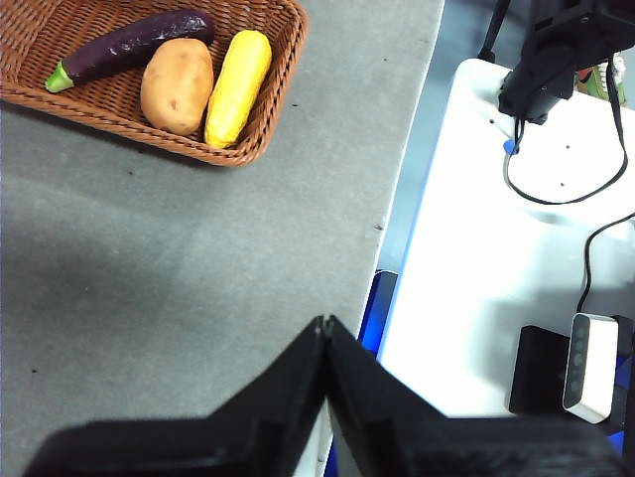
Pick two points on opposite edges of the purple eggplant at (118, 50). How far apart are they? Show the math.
Actual size ≈ 16.2 cm
Endpoints: (49, 75), (212, 19)
Size in the image = √((212 − 49)² + (75 − 19)²) = 172 px
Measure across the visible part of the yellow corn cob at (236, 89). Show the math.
Actual size ≈ 3.8 cm
Endpoints: (217, 82), (256, 97)
Size in the image = √((256 − 217)² + (97 − 82)²) = 42 px
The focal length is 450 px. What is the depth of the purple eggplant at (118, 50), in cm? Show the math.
Depth = focal length × actual size ÷ size in the image = 450 × 16.2 ÷ 172 = 42.4 cm
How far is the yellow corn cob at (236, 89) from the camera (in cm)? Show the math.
Depth = focal length × actual size ÷ size in the image = 450 × 3.8 ÷ 42 = 40.7 cm
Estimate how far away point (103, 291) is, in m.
0.402
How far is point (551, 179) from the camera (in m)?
0.531
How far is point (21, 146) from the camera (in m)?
0.433
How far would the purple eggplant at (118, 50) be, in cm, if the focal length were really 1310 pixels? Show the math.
Depth = focal length × actual size ÷ size in the image = 1310 × 16.2 ÷ 172 = 123.4 cm
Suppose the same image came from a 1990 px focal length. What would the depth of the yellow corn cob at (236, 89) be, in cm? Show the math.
Depth = focal length × actual size ÷ size in the image = 1990 × 3.8 ÷ 42 = 180.0 cm
